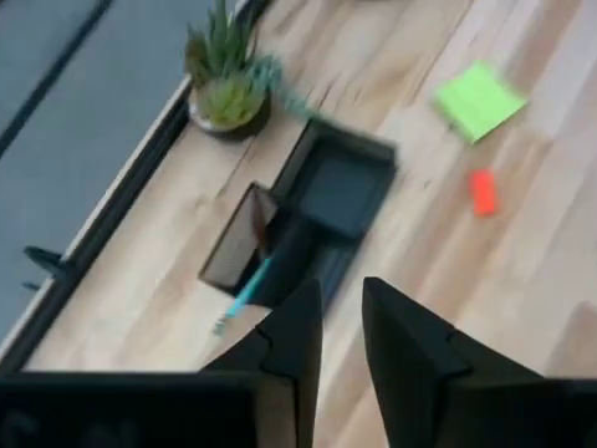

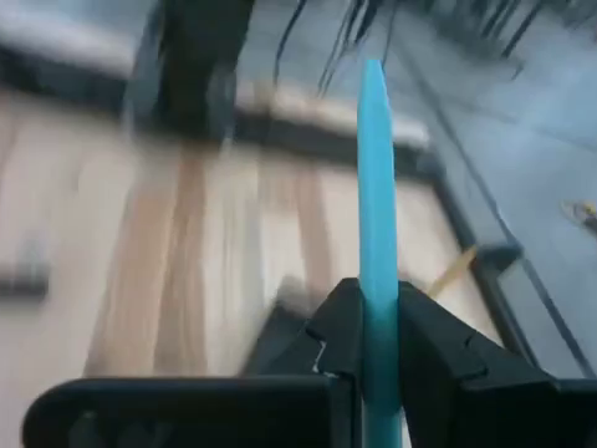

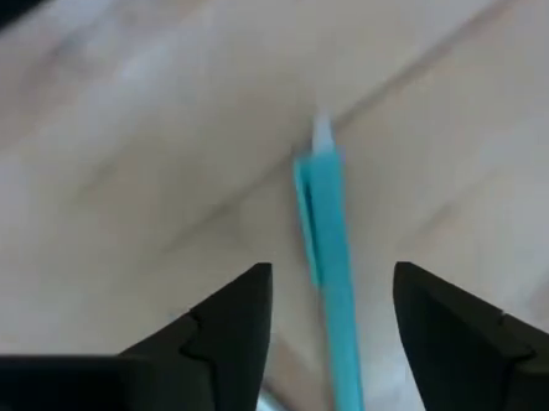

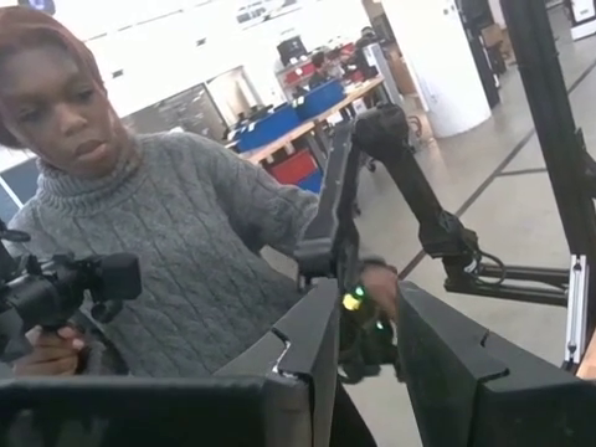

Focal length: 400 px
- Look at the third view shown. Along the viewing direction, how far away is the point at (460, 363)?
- 7 cm
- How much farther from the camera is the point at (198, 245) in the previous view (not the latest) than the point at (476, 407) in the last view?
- 5 cm
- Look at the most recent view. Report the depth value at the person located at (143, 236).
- 56 cm
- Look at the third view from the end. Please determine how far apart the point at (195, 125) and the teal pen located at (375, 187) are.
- 42 cm
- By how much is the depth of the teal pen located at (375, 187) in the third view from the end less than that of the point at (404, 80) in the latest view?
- 448 cm
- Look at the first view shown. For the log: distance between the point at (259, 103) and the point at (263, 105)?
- 1 cm
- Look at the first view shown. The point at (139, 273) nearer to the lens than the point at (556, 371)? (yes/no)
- no
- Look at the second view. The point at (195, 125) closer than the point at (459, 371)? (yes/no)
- no
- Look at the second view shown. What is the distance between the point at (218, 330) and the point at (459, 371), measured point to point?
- 30 cm
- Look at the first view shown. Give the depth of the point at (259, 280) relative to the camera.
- 38 cm
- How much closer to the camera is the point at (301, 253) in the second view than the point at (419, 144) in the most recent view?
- 432 cm
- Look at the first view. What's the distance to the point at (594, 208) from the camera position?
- 40 cm
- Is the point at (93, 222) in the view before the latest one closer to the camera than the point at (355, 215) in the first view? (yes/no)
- yes
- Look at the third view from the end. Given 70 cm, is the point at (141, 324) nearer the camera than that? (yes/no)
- yes
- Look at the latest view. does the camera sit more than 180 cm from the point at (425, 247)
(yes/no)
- no
